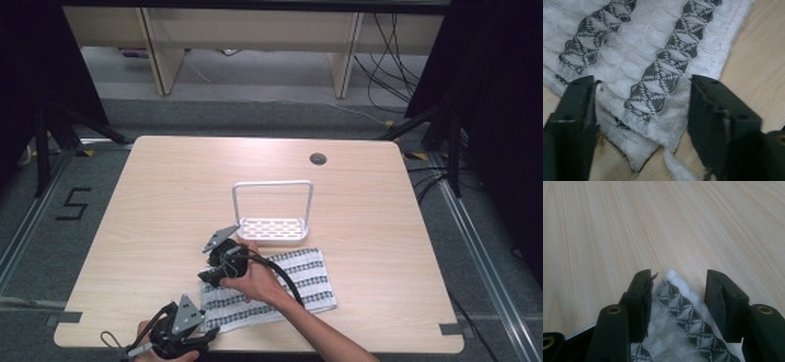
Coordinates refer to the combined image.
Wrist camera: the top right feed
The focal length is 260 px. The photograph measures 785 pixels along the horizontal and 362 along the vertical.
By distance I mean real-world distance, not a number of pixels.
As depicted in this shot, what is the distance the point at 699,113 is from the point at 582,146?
0.127 ft

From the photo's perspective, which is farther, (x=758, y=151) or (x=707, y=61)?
(x=707, y=61)

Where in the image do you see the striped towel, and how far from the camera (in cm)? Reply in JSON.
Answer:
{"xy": [650, 10], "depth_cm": 13.0}

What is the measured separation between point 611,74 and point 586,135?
0.156ft

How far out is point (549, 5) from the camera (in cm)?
12.4

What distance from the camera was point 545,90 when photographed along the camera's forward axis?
0.366 feet

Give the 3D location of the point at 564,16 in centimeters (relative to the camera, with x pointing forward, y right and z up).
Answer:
(12.3, -4.9, 3.7)

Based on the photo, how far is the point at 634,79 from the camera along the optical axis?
116 millimetres

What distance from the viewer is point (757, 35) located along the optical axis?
132mm

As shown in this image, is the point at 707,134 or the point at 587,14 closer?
the point at 707,134

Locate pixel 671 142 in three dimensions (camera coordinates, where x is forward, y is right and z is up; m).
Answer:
(0.109, 0.003, -0.021)

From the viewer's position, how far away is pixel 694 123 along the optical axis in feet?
0.309

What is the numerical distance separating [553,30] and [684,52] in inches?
2.49

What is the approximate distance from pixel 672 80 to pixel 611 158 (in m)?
0.042

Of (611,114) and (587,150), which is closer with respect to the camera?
(587,150)

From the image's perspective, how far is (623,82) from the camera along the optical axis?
0.379 feet

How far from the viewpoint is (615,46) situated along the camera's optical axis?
12.1 cm

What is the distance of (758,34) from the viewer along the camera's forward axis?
133mm
